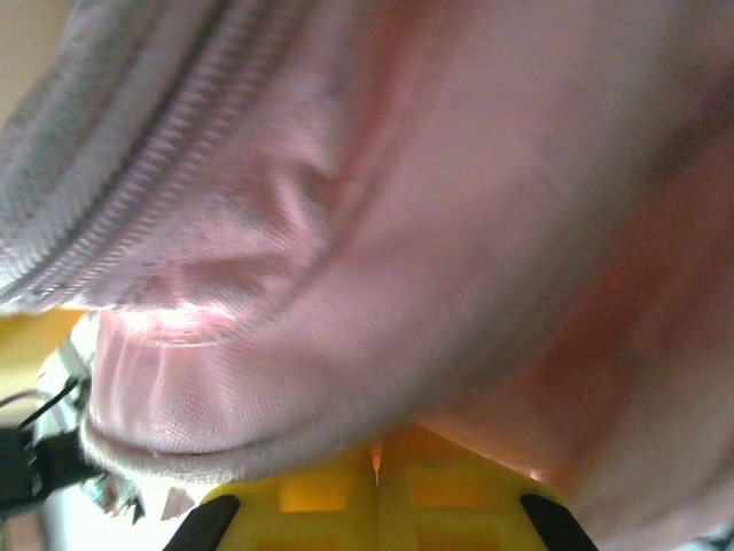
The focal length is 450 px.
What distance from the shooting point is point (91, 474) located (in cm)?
51.4

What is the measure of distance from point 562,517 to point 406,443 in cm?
2.8

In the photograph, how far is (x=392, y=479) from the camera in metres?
0.068

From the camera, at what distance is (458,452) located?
0.246ft

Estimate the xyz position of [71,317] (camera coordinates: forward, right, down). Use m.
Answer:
(0.141, -0.093, 0.012)

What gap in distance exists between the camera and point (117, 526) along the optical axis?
0.541 metres

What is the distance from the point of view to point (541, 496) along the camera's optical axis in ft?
0.203

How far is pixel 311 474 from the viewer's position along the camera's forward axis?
2.81 inches

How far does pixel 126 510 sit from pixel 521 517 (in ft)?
1.956

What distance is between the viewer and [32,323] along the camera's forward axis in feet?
0.421

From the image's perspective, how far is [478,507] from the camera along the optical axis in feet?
0.200

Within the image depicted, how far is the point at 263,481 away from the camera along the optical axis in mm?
68

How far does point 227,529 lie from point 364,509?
0.018m

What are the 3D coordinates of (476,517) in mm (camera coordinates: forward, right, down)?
(58, 14, 31)

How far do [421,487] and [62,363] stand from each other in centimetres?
74.4

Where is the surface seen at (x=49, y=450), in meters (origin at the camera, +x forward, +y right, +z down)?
(0.499, -0.353, 0.189)
